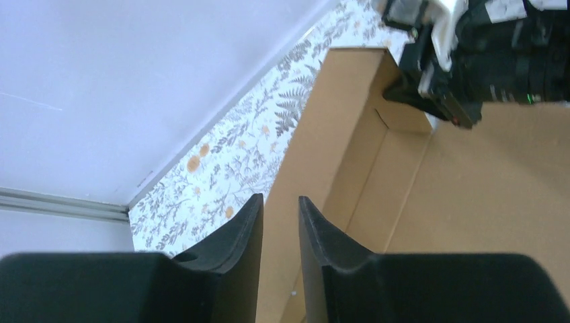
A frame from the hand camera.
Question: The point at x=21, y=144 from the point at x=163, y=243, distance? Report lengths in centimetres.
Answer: 30.8 centimetres

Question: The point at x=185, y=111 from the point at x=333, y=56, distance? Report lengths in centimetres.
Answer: 43.6 centimetres

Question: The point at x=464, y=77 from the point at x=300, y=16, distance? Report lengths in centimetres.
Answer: 44.0 centimetres

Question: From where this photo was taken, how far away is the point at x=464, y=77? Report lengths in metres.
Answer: 0.202 metres

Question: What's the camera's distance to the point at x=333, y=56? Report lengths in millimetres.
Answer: 262 millimetres

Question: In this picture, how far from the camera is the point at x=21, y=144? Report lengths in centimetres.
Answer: 50.5 centimetres

